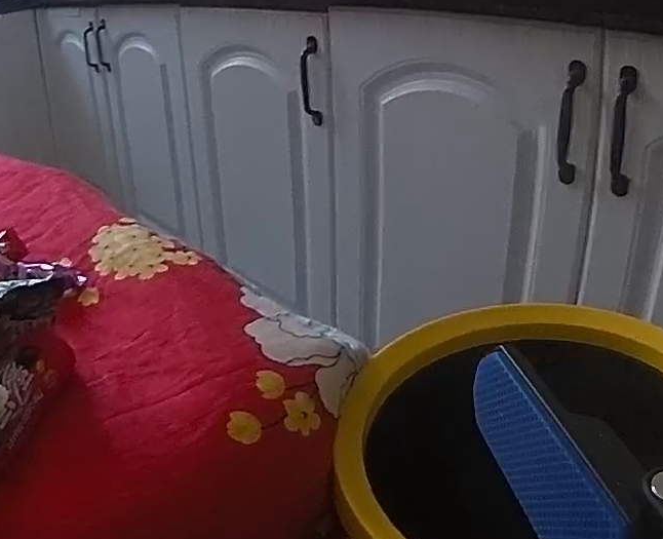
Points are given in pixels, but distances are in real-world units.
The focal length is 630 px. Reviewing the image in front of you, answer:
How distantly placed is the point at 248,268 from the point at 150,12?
546 millimetres

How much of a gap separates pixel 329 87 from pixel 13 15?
4.097ft

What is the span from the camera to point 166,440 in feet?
0.929

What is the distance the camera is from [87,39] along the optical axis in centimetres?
138.2

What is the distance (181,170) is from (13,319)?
997 mm

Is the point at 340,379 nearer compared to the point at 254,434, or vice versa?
the point at 254,434

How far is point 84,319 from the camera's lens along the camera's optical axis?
1.222ft

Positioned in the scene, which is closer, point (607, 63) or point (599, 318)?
point (599, 318)

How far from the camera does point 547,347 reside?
0.464m

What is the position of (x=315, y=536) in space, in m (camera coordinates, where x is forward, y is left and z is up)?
(0.327, 0.004, -0.148)

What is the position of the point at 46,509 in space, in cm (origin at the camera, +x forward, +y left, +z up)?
(23.7, 11.6, -10.8)

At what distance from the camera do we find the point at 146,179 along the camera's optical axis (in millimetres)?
1408

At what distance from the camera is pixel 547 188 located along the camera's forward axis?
2.182 ft

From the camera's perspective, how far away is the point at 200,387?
314 millimetres

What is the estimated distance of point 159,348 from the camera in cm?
34.2

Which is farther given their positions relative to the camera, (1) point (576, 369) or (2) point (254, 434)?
(1) point (576, 369)

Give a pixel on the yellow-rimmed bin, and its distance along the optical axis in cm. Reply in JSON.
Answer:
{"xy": [439, 488], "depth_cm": 50.3}

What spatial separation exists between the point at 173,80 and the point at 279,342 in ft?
3.118
